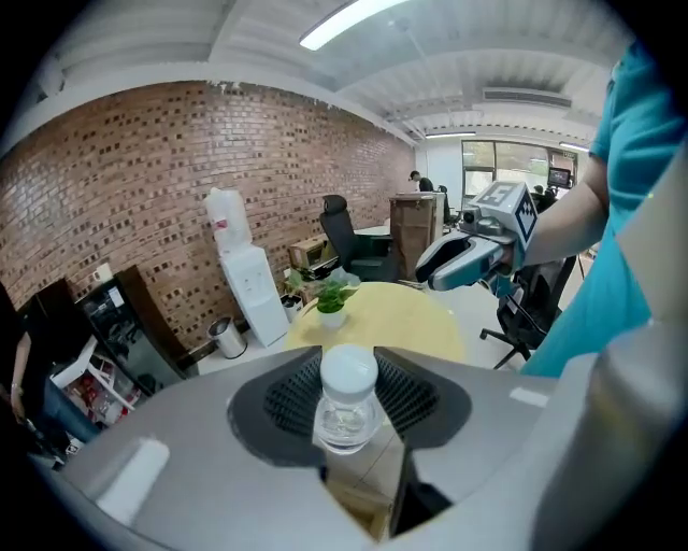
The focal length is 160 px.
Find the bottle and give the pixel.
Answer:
(346,413)

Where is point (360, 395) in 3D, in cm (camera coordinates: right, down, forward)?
(0.8, 8.2, 9.2)

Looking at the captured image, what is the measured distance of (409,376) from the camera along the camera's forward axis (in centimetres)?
7.6

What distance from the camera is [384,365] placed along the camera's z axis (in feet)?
0.312

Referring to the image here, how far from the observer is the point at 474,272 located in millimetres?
154

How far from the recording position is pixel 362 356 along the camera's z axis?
101mm

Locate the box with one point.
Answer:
(359, 498)

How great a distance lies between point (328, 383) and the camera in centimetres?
9.3

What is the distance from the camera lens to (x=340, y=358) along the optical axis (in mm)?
100

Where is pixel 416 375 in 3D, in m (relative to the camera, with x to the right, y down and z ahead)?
(0.035, 0.053, 0.071)

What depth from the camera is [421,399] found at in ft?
0.213

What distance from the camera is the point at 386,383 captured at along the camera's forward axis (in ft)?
0.303

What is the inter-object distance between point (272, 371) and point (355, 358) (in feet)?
0.172
